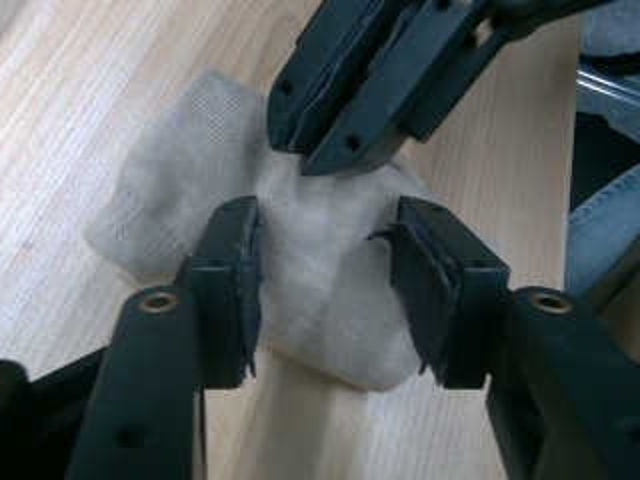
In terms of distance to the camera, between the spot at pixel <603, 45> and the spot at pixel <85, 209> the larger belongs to the spot at pixel <603, 45>.
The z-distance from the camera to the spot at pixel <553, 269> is 5.8 inches.
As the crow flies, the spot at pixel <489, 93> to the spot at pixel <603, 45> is 43.6 inches.
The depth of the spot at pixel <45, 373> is 4.2 inches.
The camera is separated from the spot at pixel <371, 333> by 4.1 inches.
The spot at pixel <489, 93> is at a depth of 6.6 inches.
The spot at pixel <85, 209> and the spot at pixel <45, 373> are 1.8 inches apart.
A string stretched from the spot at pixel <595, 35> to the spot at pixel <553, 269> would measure 45.4 inches.
